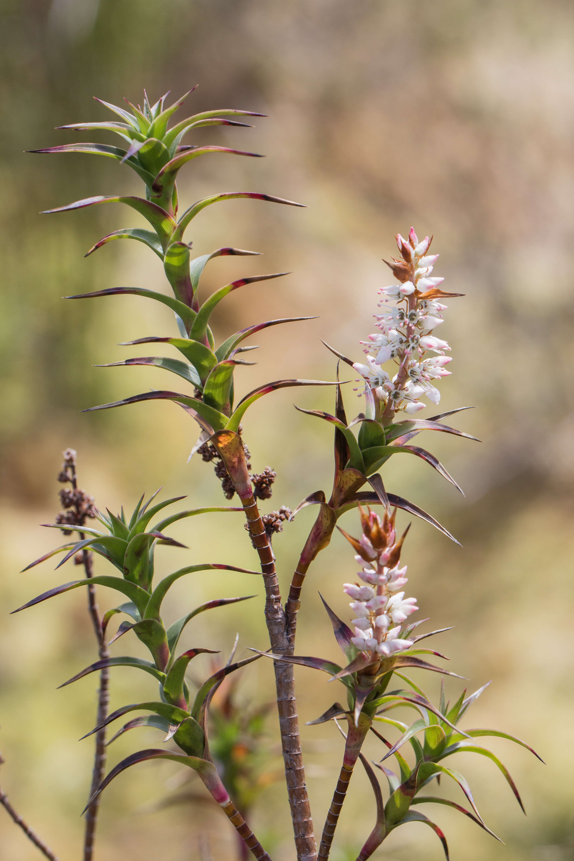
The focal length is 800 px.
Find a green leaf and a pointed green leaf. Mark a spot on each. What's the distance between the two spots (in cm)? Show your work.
Green leaf: at (175, 757), depth ≈ 23.6 cm
Pointed green leaf: at (175, 398), depth ≈ 22.8 cm
Offset across the image ≈ 10.6 cm
Depth offset = 23.6 - 22.8 = 0.8 cm
Total distance = √(offset across the image² + depth offset²) = √(10.6² + 0.8²) = 10.6 cm
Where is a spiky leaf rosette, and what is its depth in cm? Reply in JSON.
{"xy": [176, 258], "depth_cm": 23.7}
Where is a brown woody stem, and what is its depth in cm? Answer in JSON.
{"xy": [343, 783], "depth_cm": 24.6}
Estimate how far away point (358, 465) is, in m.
0.237
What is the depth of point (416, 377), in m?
0.239
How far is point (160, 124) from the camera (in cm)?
24.1
